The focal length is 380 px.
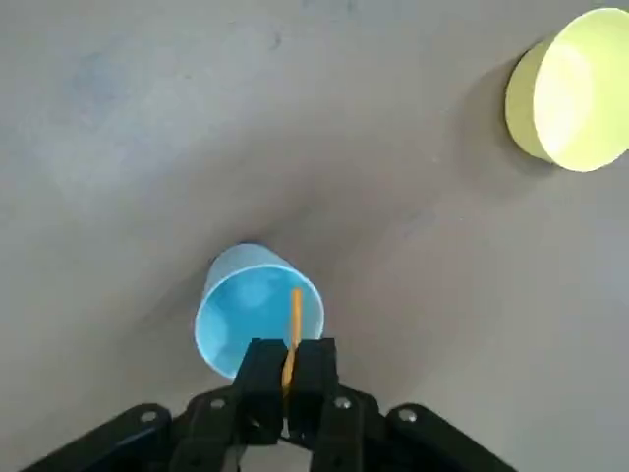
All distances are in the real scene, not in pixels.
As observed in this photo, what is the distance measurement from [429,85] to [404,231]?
0.120m

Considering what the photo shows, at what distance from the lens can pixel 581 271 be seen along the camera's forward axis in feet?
1.303

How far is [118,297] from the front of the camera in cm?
27.6

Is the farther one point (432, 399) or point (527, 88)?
point (432, 399)

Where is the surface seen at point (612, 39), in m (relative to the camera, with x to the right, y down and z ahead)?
(0.236, -0.160, 0.303)

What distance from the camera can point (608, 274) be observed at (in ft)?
1.341

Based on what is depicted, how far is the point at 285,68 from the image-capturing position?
0.269 m

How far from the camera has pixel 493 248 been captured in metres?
0.358

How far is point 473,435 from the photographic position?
414 millimetres

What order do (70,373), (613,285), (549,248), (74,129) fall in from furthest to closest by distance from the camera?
(613,285), (549,248), (70,373), (74,129)

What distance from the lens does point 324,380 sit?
0.115m

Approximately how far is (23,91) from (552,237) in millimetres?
447

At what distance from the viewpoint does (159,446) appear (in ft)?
0.303

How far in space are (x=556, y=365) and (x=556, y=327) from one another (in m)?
0.049

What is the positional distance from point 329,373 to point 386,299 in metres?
0.228

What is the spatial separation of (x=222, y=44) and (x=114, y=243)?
0.513 ft

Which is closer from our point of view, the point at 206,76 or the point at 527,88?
the point at 206,76

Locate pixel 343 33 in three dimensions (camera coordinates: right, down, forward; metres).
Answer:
(0.019, -0.150, 0.274)

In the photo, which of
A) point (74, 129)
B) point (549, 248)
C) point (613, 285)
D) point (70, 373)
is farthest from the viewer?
point (613, 285)

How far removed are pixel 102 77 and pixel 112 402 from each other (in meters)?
0.238

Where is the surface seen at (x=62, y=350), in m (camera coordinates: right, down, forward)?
(-0.186, 0.080, 0.274)

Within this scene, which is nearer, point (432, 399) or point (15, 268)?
point (15, 268)

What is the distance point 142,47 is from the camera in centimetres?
24.3
